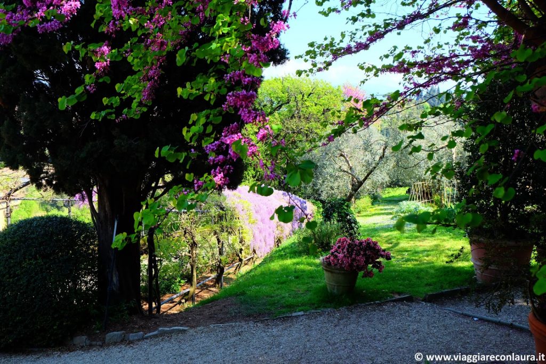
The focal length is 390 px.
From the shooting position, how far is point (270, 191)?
169 centimetres

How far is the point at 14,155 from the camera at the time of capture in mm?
4742

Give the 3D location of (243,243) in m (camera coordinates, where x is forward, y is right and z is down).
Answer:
(9.80, -0.73, 1.54)

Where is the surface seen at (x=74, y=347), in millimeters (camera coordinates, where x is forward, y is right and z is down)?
(4957, -2509, 2092)

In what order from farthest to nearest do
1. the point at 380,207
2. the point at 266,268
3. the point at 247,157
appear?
the point at 380,207, the point at 266,268, the point at 247,157

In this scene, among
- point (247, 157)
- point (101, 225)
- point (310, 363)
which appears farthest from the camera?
point (101, 225)

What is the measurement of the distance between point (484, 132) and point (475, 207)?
0.40 metres

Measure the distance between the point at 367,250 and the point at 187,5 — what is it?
12.9 feet

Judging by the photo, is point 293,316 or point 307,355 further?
point 293,316

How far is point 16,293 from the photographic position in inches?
192

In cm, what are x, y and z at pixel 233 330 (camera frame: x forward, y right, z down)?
(493, -49, 186)

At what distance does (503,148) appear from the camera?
571 centimetres

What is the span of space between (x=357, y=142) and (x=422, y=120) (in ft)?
47.1

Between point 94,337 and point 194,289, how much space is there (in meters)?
2.77

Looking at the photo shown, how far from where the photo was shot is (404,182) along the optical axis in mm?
18281

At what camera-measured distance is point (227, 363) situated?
3975 mm

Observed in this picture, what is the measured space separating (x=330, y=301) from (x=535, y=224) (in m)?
2.71

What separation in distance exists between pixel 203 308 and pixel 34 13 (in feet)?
15.0

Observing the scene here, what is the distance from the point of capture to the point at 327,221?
9.36 m

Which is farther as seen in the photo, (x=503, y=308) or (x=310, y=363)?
(x=503, y=308)

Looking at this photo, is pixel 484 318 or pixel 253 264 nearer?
pixel 484 318

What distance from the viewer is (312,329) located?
4.72m

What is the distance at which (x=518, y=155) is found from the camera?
277 centimetres
